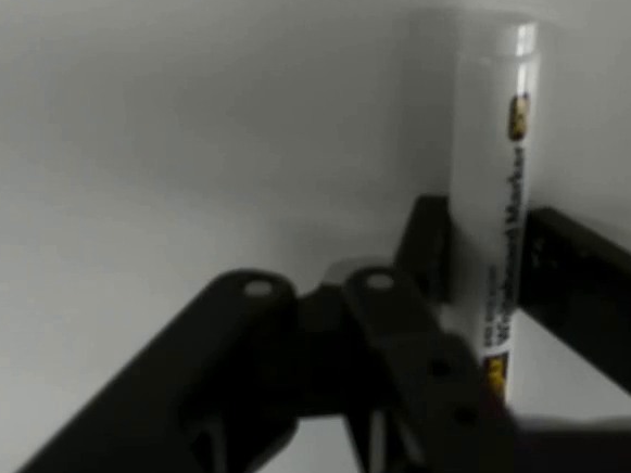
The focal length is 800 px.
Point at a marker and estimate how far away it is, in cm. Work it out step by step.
Pixel: (496, 64)
Endpoints: (449, 200), (527, 206)
Span in pixels = sqrt((527 - 449)**2 + (206 - 200)**2) = 78 px
Physical span ~ 1.5 cm
Depth = focal length * physical span / span in pixels = 800 * 1.5 / 78 = 15.4 cm
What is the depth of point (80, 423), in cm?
9.5
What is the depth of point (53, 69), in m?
0.175
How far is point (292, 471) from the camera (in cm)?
11.7
